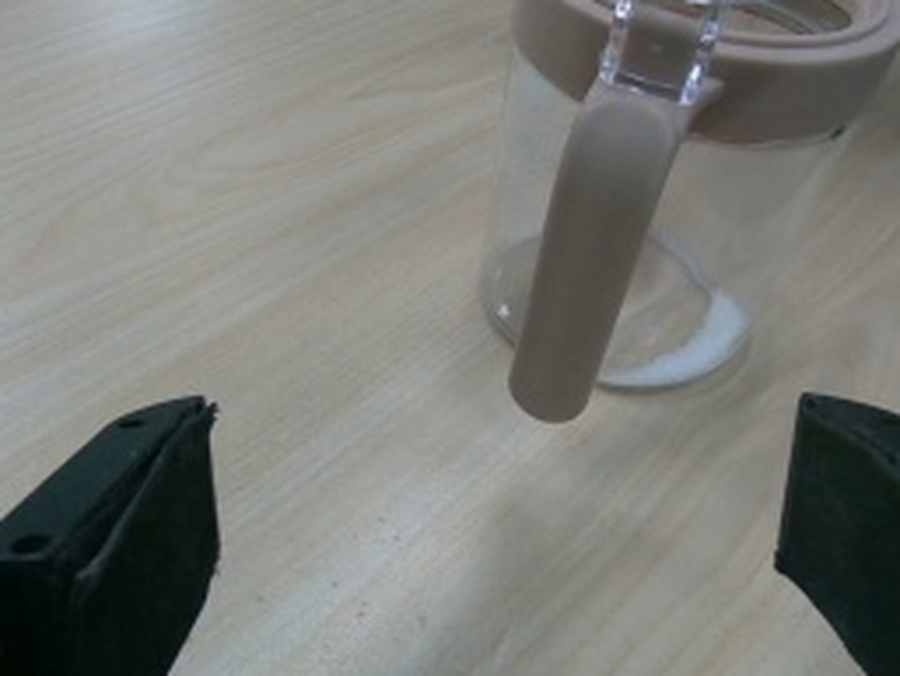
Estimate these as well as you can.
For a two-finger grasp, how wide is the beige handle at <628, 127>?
1.7 cm
